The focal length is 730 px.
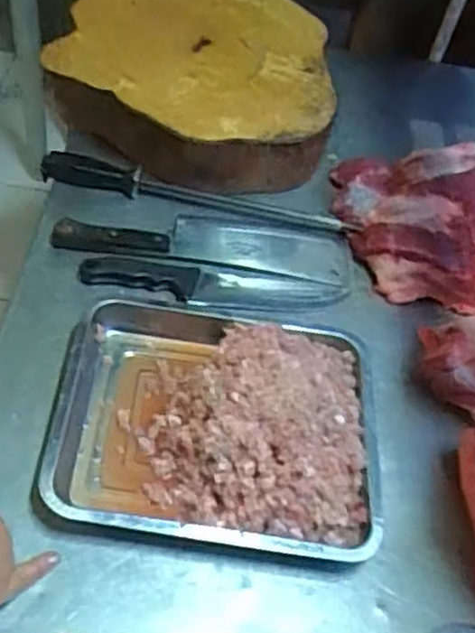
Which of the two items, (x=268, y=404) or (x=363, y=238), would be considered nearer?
(x=268, y=404)

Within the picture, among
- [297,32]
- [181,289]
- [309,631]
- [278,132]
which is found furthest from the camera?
[297,32]

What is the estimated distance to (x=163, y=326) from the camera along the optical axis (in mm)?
784

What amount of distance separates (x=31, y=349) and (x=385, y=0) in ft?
2.898

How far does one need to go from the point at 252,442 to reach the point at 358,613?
0.558ft

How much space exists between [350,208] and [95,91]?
0.369 m

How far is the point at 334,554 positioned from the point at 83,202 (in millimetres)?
539

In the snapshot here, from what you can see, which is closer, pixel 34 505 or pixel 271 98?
pixel 34 505

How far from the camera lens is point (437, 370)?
784 millimetres

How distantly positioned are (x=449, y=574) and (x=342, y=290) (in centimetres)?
34.3

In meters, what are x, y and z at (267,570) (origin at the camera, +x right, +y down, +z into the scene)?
(0.025, 0.225, 0.657)

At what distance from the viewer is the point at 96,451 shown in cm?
69.5

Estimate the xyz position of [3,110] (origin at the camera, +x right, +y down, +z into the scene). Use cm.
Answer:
(-68.8, -60.5, 206.3)

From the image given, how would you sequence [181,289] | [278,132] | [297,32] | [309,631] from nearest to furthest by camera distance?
[309,631] → [181,289] → [278,132] → [297,32]

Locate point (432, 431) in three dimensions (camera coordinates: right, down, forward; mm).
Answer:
(204, 121, 795)

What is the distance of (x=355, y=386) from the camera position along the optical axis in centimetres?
76.3

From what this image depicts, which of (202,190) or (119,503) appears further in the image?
(202,190)

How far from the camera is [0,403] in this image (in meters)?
0.708

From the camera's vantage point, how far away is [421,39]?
51.12 inches

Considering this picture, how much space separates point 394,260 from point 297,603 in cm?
42.0

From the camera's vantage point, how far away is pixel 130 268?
84.4 centimetres

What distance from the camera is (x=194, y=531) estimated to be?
634 mm

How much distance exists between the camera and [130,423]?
719 millimetres
